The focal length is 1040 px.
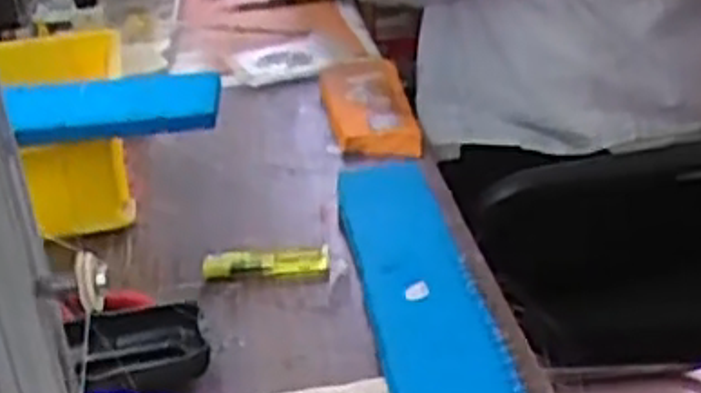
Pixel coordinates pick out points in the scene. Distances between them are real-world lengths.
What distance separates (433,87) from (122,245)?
0.398 metres

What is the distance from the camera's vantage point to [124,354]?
1.827ft

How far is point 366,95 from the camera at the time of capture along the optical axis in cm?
83.3

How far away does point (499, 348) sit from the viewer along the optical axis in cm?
52.7

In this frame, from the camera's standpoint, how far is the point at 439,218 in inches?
25.69

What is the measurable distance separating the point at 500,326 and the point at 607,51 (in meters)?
0.472

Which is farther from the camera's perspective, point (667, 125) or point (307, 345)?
point (667, 125)

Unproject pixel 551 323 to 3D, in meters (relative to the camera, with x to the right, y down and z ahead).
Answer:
(0.196, 0.123, 1.003)

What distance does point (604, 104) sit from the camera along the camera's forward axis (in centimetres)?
94.1

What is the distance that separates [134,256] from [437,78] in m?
0.406

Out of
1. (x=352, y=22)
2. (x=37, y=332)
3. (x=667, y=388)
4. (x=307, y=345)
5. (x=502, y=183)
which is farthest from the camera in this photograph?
(x=667, y=388)

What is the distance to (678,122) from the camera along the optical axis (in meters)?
0.946

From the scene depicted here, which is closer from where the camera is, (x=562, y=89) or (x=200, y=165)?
(x=200, y=165)

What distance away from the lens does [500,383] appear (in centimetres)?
50.9

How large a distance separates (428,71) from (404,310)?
446mm

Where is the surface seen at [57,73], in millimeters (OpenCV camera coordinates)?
(-221, -92, 810)

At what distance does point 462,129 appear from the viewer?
101.2 centimetres

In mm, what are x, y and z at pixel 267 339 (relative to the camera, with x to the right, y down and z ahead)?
(-46, 79, 574)

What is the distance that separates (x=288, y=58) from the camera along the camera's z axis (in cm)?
90.9

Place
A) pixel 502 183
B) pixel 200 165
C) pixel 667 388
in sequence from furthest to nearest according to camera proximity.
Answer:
pixel 667 388, pixel 502 183, pixel 200 165

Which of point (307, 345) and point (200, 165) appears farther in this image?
point (200, 165)

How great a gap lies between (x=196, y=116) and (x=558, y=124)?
0.427 metres

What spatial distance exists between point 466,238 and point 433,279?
0.077 meters
